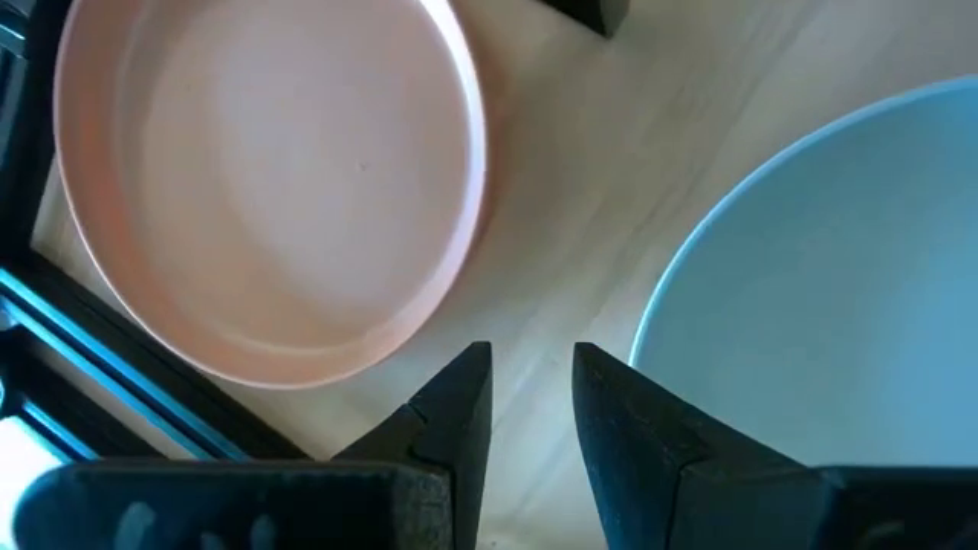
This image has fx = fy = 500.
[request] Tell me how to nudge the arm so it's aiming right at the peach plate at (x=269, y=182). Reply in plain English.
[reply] To center the peach plate at (x=269, y=182) on the tool axis, the gripper moves 0.104 m left and 0.023 m up.
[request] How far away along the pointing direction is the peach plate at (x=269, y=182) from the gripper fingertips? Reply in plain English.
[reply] The approach-axis offset between the TCP and the peach plate at (x=269, y=182) is 0.112 m.
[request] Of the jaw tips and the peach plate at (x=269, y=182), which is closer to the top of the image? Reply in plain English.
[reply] The peach plate at (x=269, y=182) is closer to the top edge than the jaw tips.
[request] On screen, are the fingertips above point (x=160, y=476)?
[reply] Yes.
